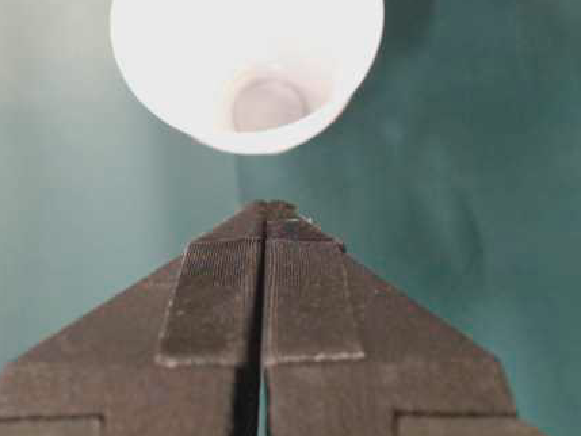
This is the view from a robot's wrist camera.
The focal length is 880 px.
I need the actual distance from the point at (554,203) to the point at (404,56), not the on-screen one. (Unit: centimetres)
Approximately 7.6 centimetres.
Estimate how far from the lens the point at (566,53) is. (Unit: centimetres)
Approximately 32.1 centimetres.
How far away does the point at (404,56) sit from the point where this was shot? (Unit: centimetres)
Estimated at 32.5 centimetres.
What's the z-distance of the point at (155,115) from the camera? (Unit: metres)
It's about 0.323 metres away.
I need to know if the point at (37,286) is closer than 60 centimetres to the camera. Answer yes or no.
yes
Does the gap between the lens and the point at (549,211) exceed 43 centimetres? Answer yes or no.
no
